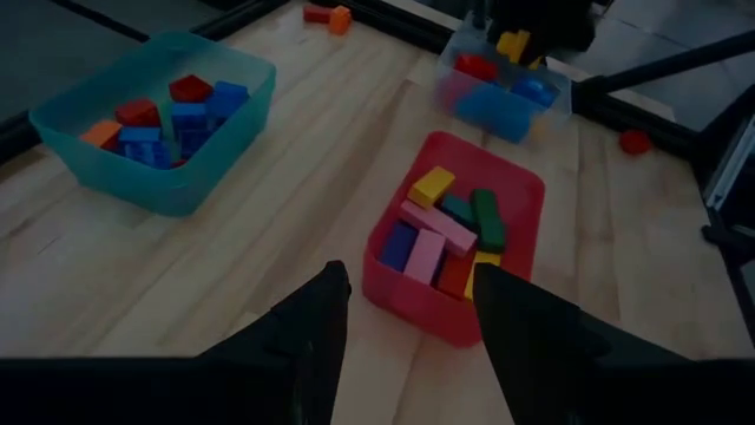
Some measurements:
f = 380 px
**If you numbered the red block at (190, 89) and the yellow block at (431, 187) from left to right, which would get number 1: the red block at (190, 89) or the yellow block at (431, 187)?**
The red block

**Turn the picture upside down. Is the yellow block at (431, 187) now to the right or left of the red block at (190, 89)?**
Left

**Reading the photo row by row from the top, which of the red block at (190, 89) or the blue block at (399, 243) would you reach first?**
The red block

